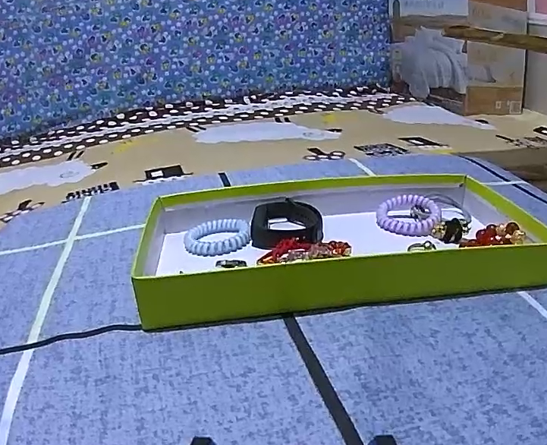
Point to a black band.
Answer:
[287,220]

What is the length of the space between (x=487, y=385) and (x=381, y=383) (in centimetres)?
5.4

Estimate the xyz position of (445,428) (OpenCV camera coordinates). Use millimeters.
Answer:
(75, 86, 176)

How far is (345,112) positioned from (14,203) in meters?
0.939

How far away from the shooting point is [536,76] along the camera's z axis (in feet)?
4.521

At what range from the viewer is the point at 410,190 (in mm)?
409

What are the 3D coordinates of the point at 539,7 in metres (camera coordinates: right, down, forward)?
(0.898, -0.814, 1.332)

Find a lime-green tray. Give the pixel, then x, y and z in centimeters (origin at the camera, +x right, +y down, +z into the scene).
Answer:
[342,292], at (4.0, 4.0, 26.4)

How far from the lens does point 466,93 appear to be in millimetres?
1321

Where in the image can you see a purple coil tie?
[403,213]

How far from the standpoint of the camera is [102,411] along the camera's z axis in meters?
0.199

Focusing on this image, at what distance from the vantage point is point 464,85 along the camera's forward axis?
1316mm

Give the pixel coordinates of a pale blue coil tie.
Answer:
(216, 239)

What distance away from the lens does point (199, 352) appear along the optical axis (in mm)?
236

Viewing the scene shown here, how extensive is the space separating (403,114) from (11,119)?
119.6 centimetres

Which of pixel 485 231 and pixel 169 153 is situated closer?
pixel 485 231

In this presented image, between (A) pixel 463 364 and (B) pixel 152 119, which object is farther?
(B) pixel 152 119

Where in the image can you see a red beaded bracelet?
(304, 253)

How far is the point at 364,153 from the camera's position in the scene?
2.922ft

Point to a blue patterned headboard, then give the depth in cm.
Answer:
[160, 26], 137.5 cm

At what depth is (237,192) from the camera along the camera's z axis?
1.289 ft

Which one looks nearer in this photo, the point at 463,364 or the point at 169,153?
the point at 463,364

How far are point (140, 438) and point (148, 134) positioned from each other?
3.644 ft
